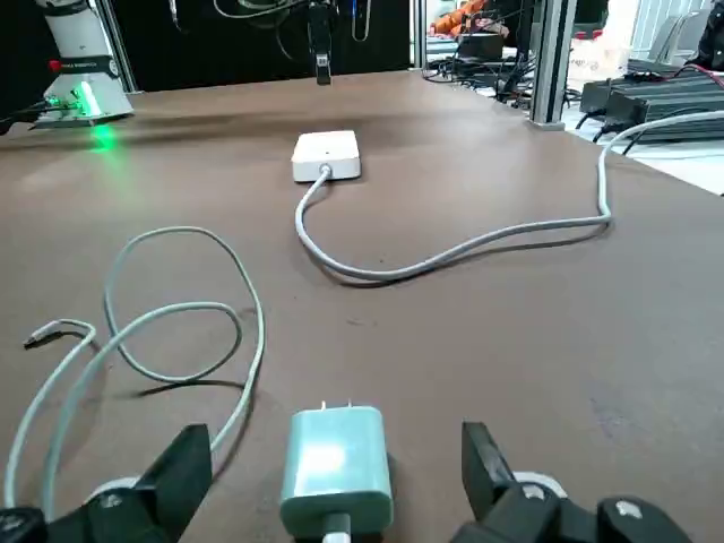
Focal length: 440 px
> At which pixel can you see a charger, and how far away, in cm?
338,471, 16.5cm
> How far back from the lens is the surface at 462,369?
24.6cm.
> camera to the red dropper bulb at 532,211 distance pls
I can't tell, because I don't see any red dropper bulb.
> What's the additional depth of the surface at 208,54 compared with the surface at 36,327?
134.1cm.
